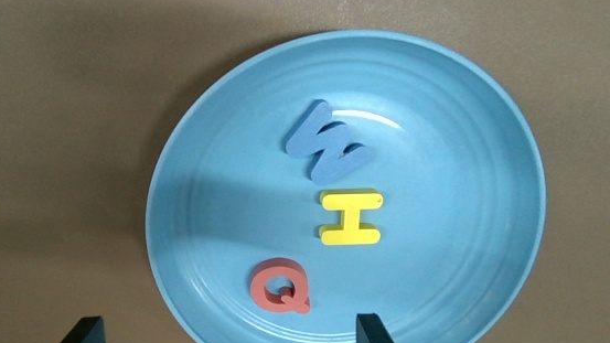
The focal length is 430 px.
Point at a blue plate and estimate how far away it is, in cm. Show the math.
Position in the image: (457, 171)
Edges: (154, 271), (537, 146)
Size in pixels = √((537 − 154)² + (271 − 146)²) = 403 px
Actual size ≈ 19.5 cm
Depth = focal length × actual size / size in pixels = 430 × 19.5 / 403 = 20.8 cm
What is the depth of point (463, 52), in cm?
21.0
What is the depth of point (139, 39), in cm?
20.5
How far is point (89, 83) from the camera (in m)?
0.21
